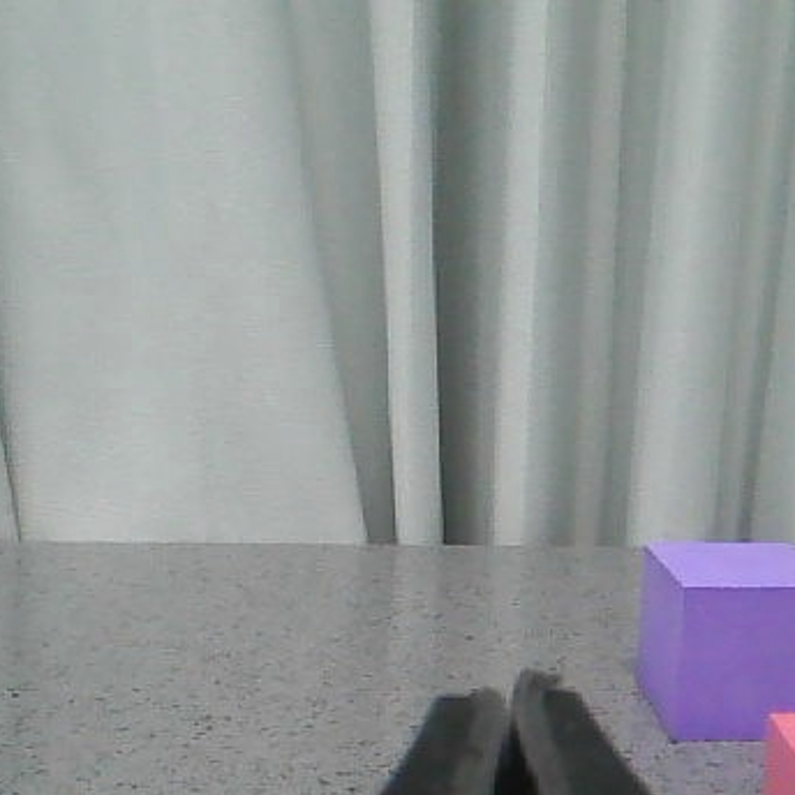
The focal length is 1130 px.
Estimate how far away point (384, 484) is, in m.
0.683
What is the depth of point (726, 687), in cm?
41.5
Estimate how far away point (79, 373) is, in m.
0.646
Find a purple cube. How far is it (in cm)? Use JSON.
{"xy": [740, 618], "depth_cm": 40.9}
